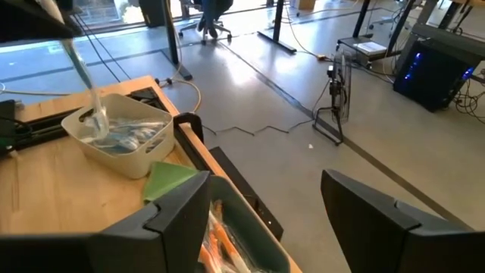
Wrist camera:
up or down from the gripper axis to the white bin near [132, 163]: down
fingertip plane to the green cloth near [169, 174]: 329 mm
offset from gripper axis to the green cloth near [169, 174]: left: 165 mm, down: 185 mm
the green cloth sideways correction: left: 165 mm
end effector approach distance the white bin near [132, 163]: 313 mm
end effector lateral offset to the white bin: left: 226 mm
